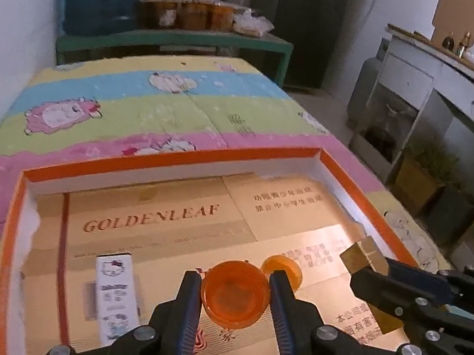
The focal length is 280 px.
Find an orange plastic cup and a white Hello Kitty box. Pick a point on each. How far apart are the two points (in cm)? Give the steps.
Orange plastic cup: at (235, 293), depth ≈ 12.4 cm
White Hello Kitty box: at (116, 298), depth ≈ 15.4 cm
Gap across the image ≈ 7.3 cm
Depth gap = 15.4 - 12.4 = 3.0 cm
Distance = √(gap across the image² + depth gap²) = √(7.3² + 3.0²) = 7.9 cm
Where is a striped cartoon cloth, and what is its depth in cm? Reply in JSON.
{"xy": [129, 113], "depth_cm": 34.7}
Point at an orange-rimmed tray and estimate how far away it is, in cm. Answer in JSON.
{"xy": [8, 253], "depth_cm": 14.3}
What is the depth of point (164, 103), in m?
0.382
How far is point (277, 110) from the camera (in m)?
0.435
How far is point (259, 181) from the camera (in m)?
0.280
